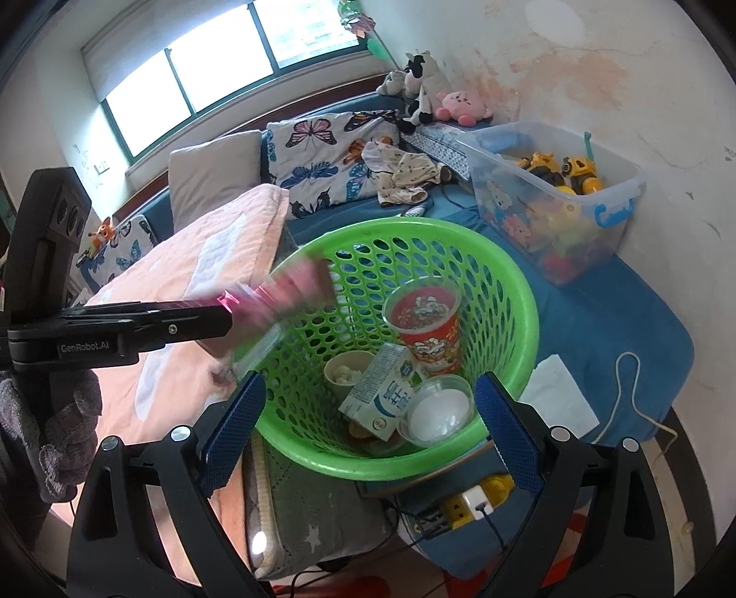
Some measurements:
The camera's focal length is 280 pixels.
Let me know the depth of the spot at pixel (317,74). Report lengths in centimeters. The spot at pixel (317,74) sits about 144 centimeters away.
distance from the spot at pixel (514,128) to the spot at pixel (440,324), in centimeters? Approximately 73 centimeters.
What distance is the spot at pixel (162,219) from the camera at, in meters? Looks like 1.15 meters.
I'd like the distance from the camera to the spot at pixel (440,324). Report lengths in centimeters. It's roughly 29 centimeters from the lens.
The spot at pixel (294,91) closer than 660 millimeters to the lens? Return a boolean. False
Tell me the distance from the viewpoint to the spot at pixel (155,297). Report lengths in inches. Roughly 16 inches from the viewpoint.
